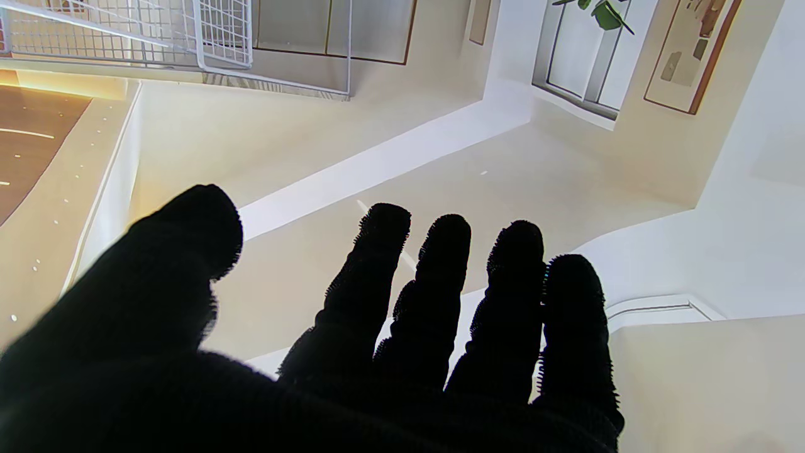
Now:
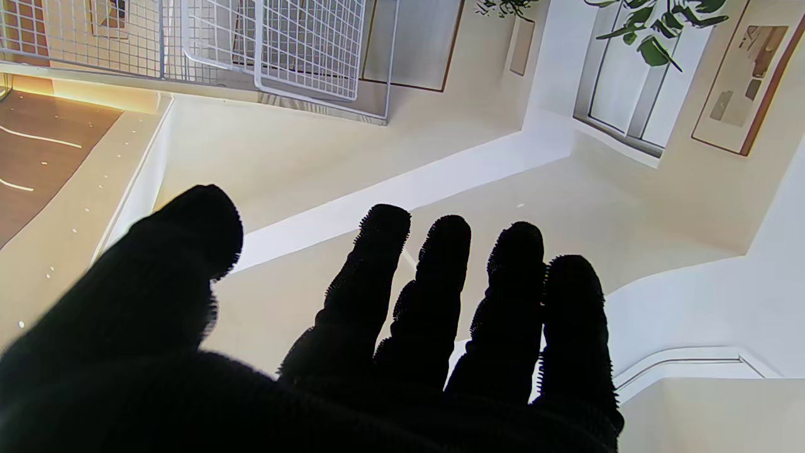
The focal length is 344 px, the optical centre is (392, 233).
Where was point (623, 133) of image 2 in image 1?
[580, 97]
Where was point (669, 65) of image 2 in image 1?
[622, 28]
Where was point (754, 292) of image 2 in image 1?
[702, 243]
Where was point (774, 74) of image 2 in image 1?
[720, 33]
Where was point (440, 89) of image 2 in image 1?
[402, 62]
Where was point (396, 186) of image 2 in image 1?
[365, 160]
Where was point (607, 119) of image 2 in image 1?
[564, 84]
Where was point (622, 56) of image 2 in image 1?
[578, 21]
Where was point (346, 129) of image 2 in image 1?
[314, 106]
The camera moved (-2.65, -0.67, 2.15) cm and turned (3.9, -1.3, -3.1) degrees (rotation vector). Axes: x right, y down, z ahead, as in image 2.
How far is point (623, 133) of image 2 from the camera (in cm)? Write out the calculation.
Match in image 1: (580, 97)
Lens distortion: small
Corrected for the turn = (580, 97) rotated by (-3.9, 1.3, 3.1) degrees = (592, 132)
Parallax in x = 592 − 623 = -31 px
Pixels from centre = 592 − 392 = 200 px
Depth = (focal length × move right − pixels from centre × move ahead) ÷ parallax = (344 × (-2.65) − 200 × 2.15) ÷ (-31) = (-911.6 − 430) ÷ (-31) = -1341.6 ÷ (-31) = 43.3 cm
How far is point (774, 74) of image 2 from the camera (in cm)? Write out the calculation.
Match in image 1: (720, 33)
Lens distortion: too large to triangulate
Depth ≈ 37.5 cm
